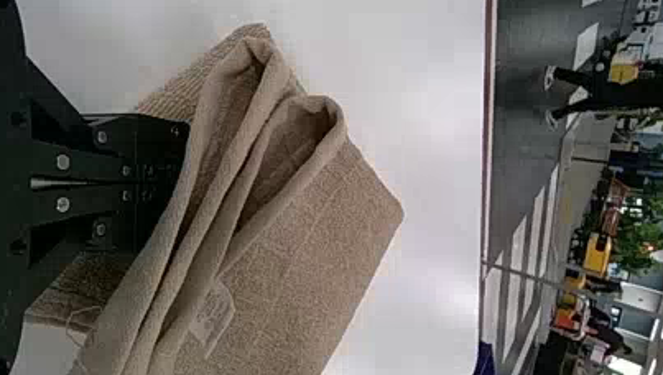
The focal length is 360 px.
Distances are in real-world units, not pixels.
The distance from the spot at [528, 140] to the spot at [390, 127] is 4.60 m.
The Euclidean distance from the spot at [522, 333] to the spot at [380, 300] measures 6.77 m.
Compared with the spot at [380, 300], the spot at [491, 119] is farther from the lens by 2.76 m.
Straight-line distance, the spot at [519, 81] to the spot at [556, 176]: 3.13 m.
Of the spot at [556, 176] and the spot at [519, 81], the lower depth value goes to the spot at [519, 81].
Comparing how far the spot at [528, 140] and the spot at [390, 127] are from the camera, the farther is the spot at [528, 140].
